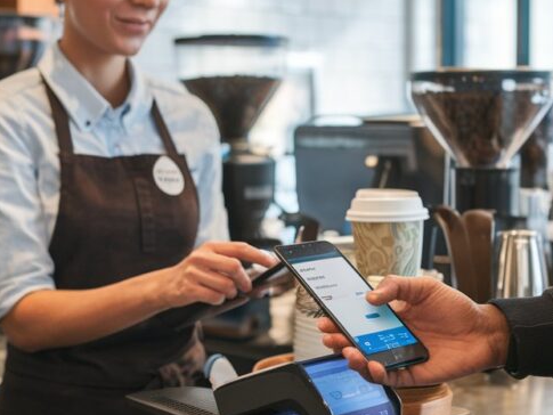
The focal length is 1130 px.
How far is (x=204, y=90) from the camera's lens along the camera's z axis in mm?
3039

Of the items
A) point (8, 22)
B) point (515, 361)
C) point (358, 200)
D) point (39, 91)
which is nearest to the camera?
point (515, 361)

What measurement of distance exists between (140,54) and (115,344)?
2.34 metres

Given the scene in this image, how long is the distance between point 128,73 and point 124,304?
0.58m

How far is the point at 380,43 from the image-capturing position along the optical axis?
580 cm

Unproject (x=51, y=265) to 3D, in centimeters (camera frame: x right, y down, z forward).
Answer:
(-40, 10, 198)

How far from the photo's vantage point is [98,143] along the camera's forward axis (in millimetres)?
2107

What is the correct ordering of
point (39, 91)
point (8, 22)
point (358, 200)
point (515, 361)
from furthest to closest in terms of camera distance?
1. point (8, 22)
2. point (39, 91)
3. point (358, 200)
4. point (515, 361)

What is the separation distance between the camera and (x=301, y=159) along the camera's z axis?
2.84 m

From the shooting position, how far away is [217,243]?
1646mm

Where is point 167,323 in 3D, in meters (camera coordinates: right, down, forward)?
(-0.19, 0.21, 2.01)

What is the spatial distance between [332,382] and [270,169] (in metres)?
1.45

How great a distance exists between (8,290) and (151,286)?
0.98 feet

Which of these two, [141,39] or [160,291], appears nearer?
[160,291]

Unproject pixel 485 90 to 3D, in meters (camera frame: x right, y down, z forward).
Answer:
(0.42, -0.23, 2.28)

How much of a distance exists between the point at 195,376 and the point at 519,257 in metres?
0.64

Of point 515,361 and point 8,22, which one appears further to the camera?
point 8,22

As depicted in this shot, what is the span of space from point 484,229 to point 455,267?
0.09 meters

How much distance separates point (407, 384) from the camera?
1423 millimetres

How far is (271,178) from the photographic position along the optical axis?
2.83 m

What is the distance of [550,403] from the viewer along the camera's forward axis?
6.10 ft

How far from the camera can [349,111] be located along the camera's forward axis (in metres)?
5.50
